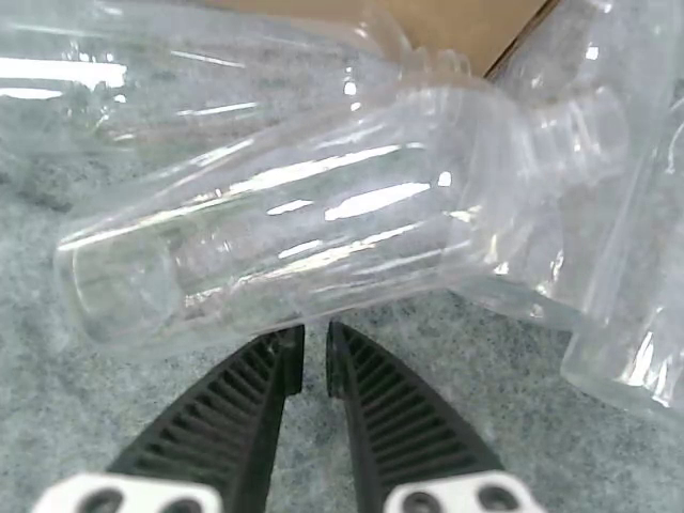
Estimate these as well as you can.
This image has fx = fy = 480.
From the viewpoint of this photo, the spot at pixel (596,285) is 5.8 in away.
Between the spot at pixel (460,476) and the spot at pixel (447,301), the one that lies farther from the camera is the spot at pixel (447,301).
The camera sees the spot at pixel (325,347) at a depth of 5.4 in.
